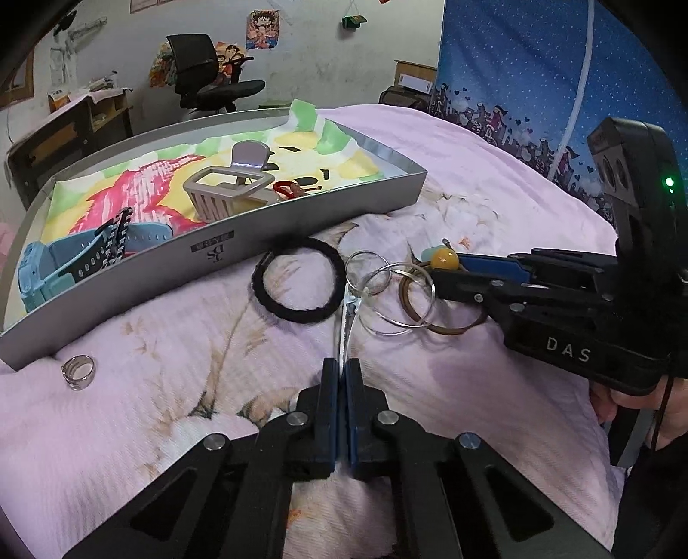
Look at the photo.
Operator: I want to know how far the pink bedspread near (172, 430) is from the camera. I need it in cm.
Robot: 6.7 cm
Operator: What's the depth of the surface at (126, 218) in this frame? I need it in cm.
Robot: 11.9 cm
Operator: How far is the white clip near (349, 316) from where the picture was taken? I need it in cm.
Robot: 13.1 cm
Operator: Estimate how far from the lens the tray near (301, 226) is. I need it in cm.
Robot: 15.3 cm
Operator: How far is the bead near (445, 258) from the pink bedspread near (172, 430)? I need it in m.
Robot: 0.164 m
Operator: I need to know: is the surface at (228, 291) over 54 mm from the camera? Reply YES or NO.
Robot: YES
